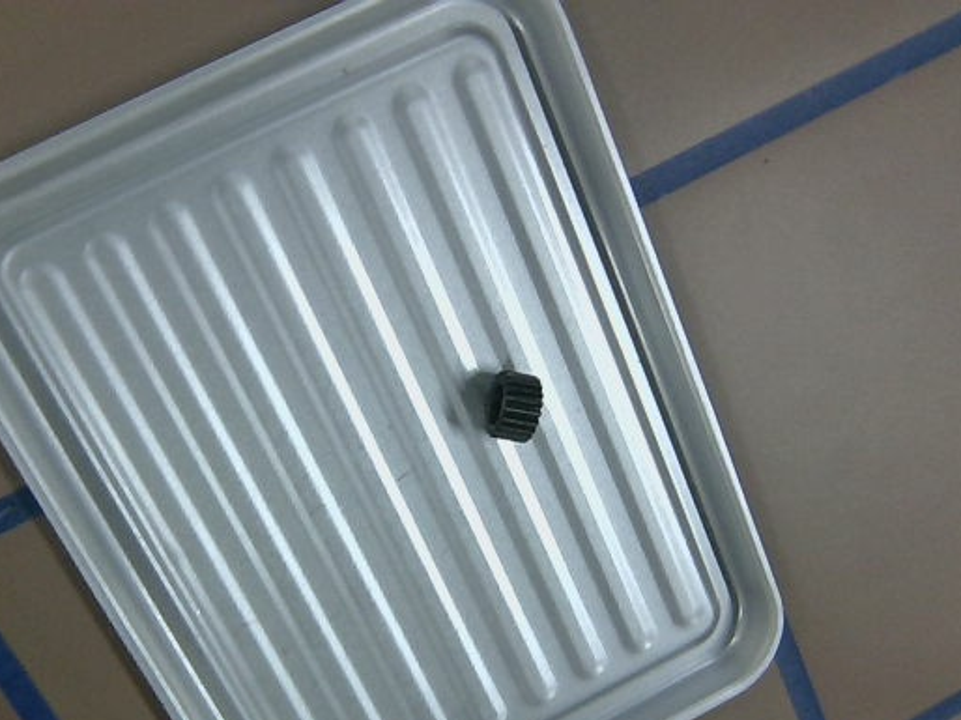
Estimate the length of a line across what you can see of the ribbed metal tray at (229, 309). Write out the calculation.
Real size ≈ 20.5 cm
Edge pixels: (84, 575), (667, 300)
Apparent size = √((667 - 84)² + (575 - 300)²) = 645 px
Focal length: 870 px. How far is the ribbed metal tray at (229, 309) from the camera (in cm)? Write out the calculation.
Distance from the camera = focal length × real size / apparent size = 870 × 20.5 / 645 = 27.7 cm
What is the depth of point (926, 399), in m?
0.32
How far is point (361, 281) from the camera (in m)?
0.27
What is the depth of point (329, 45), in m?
0.26
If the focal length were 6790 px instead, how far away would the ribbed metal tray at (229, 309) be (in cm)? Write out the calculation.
Distance from the camera = focal length × real size / apparent size = 6790 × 20.5 / 645 = 215.8 cm
